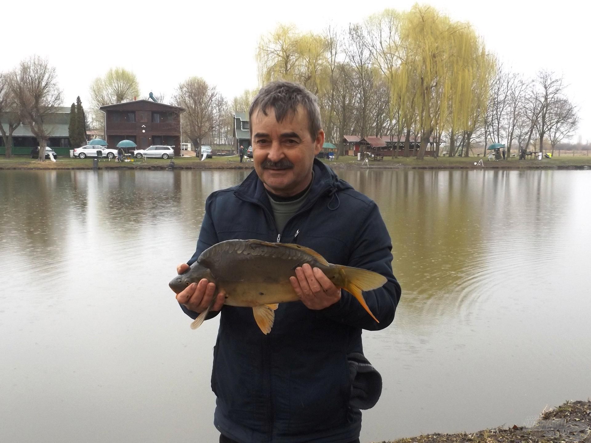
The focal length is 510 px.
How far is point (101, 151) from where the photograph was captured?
49594 millimetres

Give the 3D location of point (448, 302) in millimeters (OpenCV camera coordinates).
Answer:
(2036, 1078, 6750)

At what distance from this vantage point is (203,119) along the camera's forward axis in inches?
2347

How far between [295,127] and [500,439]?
254cm

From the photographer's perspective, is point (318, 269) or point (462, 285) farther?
point (462, 285)

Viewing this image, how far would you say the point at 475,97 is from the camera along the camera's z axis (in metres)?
44.6

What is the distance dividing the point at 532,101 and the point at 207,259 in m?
70.4

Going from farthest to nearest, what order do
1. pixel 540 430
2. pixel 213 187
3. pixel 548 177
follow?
pixel 548 177 → pixel 213 187 → pixel 540 430

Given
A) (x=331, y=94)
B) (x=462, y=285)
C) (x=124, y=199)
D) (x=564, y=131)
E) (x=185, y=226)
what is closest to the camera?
(x=462, y=285)

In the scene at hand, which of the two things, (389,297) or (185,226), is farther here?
(185,226)

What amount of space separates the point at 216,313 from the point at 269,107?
0.93m

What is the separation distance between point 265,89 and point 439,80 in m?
45.3

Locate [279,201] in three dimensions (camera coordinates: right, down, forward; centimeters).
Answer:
(-8, -9, 235)

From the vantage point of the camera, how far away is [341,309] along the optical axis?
2.05 meters

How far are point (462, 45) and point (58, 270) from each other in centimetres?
4258

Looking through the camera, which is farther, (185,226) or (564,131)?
(564,131)

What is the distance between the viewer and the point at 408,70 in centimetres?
4494

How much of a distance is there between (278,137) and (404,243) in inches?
330

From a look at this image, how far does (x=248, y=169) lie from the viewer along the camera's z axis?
40594 millimetres

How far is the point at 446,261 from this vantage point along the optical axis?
29.1 ft

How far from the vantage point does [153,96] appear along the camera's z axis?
62000 mm

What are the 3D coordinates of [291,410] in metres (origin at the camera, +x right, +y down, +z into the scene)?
(-0.02, 0.80, 2.14)

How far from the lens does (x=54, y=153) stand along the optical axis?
5531 centimetres
